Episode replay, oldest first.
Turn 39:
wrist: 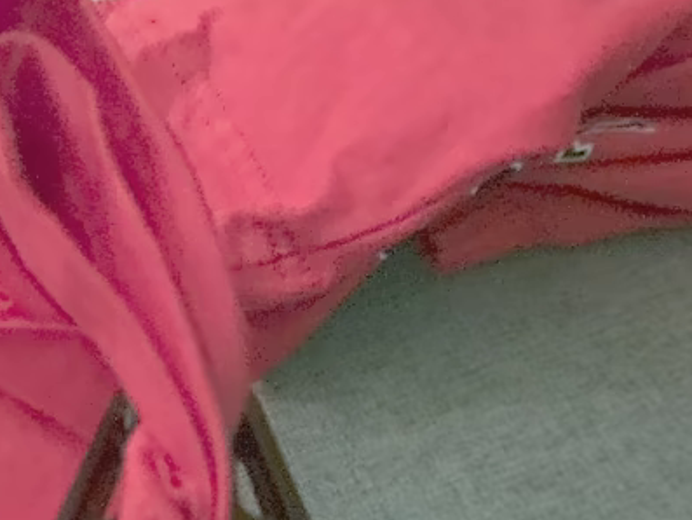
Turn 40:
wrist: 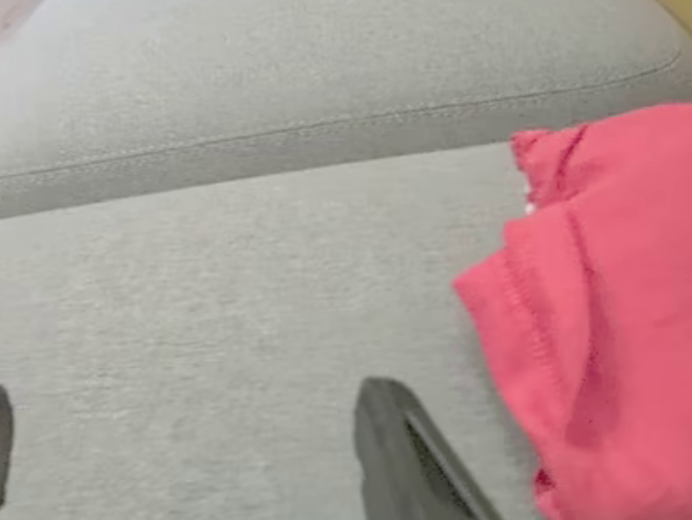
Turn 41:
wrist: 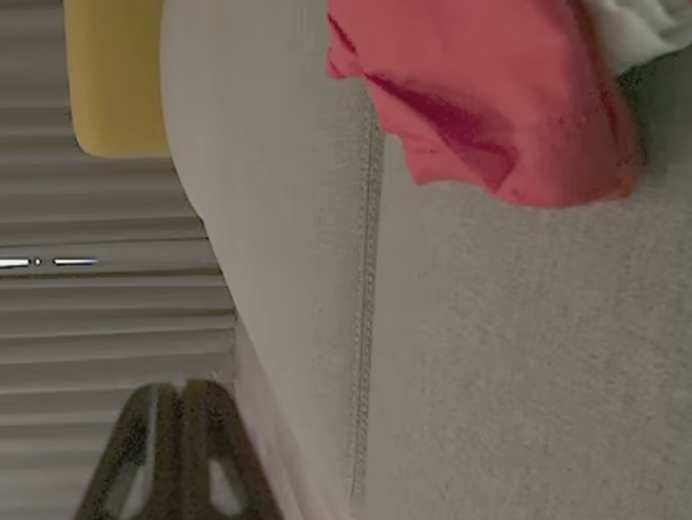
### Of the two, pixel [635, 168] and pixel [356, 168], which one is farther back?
Pixel [356, 168] is further away.

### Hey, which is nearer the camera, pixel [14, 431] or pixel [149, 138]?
Pixel [149, 138], it seems.

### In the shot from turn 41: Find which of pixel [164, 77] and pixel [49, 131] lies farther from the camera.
Pixel [49, 131] lies farther out.

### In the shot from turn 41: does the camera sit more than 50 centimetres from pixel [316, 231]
Yes

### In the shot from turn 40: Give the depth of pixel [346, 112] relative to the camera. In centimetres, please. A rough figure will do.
Looks like 55 centimetres.

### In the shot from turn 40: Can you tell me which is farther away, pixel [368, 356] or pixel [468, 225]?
Probably pixel [468, 225].

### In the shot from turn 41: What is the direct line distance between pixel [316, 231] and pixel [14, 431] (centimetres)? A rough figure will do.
Just about 361 centimetres.

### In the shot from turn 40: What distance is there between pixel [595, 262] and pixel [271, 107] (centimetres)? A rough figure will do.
Approximately 35 centimetres.

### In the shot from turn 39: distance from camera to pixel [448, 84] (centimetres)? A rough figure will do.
It's roughly 16 centimetres from the lens.

